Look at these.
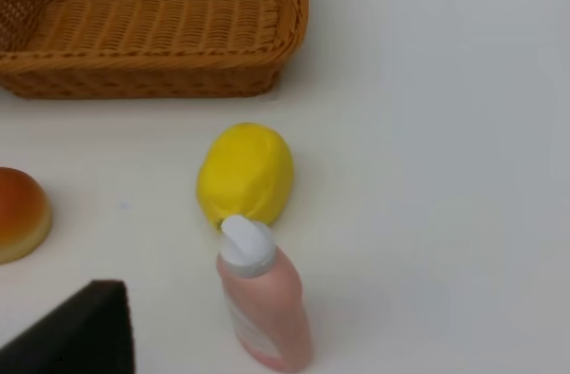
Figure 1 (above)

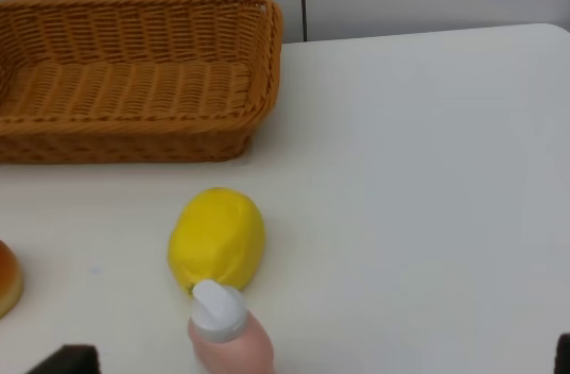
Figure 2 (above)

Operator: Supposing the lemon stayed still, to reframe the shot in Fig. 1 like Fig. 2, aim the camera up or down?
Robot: up
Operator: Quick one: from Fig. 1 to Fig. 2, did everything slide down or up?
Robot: down
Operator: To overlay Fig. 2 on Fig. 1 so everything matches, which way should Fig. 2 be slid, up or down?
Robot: up
